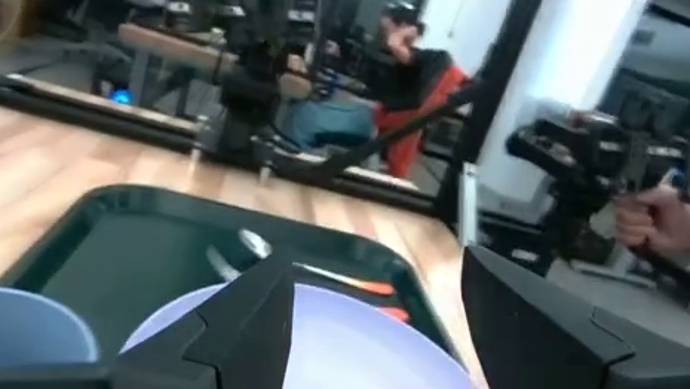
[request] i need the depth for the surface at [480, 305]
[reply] 9.6 centimetres
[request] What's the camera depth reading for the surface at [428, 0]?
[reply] 462.2 centimetres
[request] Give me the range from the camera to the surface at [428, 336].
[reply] 45.3 centimetres
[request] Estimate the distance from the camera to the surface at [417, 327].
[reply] 46.9 centimetres
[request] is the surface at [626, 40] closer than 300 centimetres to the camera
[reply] No
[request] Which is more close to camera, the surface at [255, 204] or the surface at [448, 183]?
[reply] The surface at [255, 204]
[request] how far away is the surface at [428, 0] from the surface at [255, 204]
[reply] 450.7 centimetres
